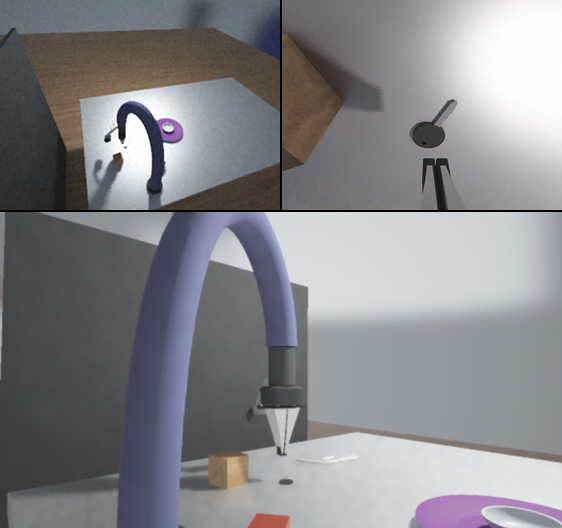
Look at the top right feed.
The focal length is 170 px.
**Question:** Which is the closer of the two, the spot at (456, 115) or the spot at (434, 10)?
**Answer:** The spot at (434, 10)

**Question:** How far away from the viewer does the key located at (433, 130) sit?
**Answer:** 5.3 inches

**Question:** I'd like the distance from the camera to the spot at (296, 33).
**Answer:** 3.8 inches

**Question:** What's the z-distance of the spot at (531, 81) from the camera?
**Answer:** 4.5 inches

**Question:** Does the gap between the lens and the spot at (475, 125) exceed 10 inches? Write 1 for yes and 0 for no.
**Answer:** 0

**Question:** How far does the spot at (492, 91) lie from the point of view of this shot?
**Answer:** 4.7 inches

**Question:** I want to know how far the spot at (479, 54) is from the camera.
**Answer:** 4.1 inches

